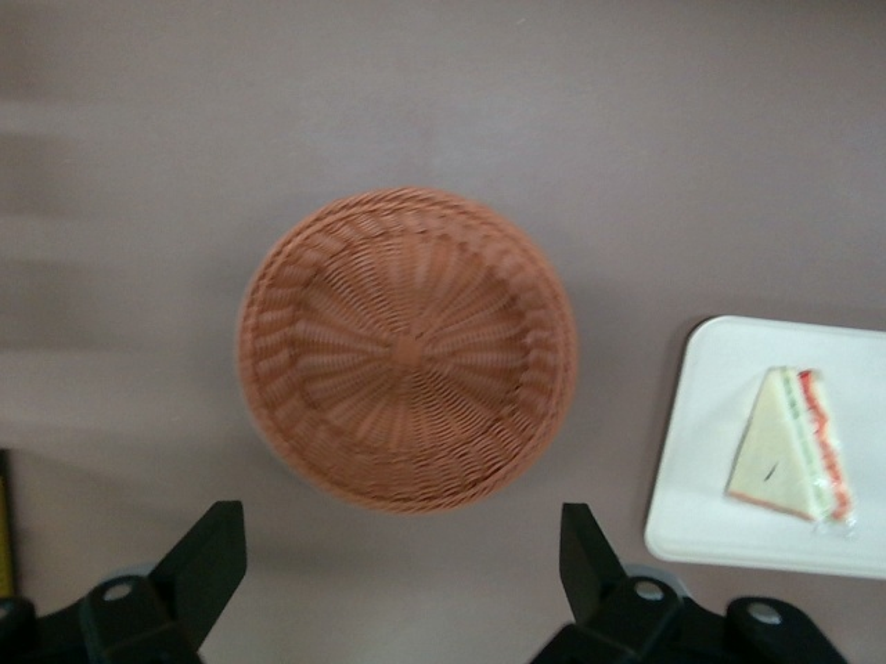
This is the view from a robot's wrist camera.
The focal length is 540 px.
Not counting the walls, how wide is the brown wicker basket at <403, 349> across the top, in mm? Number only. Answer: 274
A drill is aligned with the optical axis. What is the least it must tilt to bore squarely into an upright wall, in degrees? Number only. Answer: 77
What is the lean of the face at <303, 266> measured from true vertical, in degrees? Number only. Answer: 33
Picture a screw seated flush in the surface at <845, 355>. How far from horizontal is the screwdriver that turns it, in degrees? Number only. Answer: 90
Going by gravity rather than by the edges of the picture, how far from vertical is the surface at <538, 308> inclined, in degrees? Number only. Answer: 29
